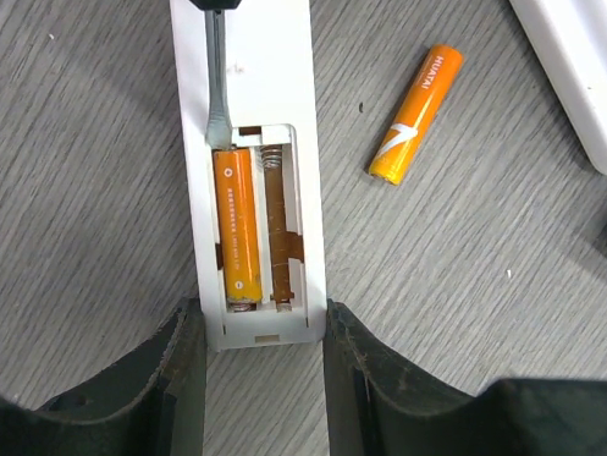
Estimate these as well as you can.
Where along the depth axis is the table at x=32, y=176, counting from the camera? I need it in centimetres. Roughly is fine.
14cm

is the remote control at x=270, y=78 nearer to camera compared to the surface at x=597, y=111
yes

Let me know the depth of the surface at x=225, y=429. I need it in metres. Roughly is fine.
0.16m

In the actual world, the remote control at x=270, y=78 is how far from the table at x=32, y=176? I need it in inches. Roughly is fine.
3in

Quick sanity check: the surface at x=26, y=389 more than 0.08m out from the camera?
yes

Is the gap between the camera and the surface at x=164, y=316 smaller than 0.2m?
yes

